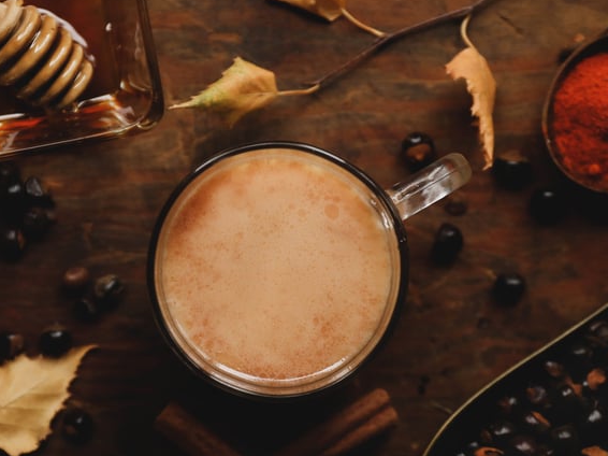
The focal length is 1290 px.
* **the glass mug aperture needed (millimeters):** 89
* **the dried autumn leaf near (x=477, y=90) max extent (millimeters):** 56
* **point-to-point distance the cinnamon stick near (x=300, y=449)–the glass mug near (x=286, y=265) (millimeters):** 77
